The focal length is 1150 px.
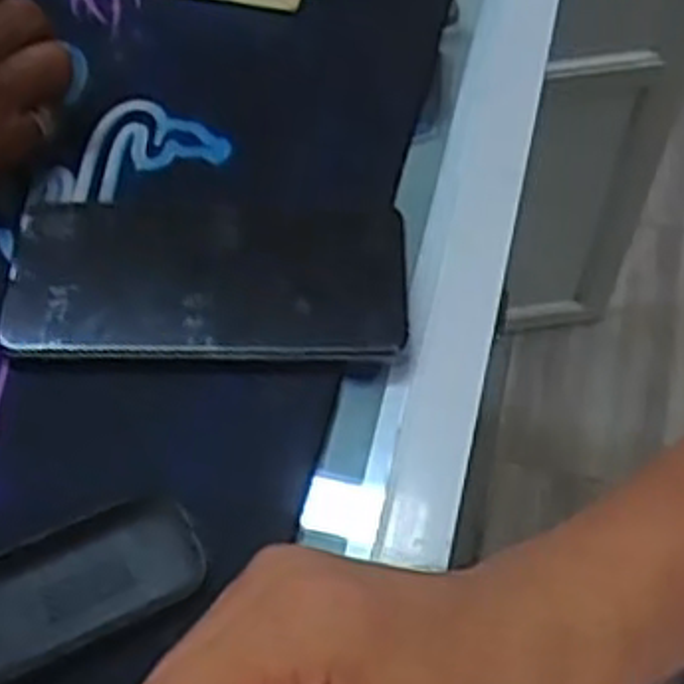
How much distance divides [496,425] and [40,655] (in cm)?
121.7

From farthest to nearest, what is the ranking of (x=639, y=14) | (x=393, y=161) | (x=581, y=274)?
(x=581, y=274) → (x=639, y=14) → (x=393, y=161)

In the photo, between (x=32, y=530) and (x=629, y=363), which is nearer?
(x=32, y=530)

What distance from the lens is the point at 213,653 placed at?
275 millimetres

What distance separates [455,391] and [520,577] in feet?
0.504

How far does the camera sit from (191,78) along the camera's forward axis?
0.561 metres

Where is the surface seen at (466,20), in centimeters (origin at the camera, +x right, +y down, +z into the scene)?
(9.6, -24.6, 86.6)

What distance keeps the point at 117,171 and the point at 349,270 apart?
124 millimetres

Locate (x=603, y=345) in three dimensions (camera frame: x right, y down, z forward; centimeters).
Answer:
(38.7, 0.4, 172.6)

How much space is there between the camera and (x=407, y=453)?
472mm

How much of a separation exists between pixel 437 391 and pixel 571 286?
3.889 ft

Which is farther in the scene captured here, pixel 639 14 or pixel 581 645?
pixel 639 14

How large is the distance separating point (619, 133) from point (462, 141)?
0.905 meters

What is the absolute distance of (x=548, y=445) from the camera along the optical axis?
1.605m

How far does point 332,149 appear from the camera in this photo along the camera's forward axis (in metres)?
0.534

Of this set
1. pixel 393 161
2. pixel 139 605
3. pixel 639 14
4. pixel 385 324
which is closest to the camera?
pixel 139 605

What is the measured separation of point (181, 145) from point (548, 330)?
1206 millimetres

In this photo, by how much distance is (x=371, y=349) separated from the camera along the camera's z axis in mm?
480

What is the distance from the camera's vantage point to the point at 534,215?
1469 mm

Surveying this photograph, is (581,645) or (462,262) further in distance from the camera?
(462,262)

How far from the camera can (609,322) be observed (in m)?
1.717

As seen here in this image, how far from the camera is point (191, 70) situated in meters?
0.565

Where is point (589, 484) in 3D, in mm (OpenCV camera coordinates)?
(332, 189, 1579)
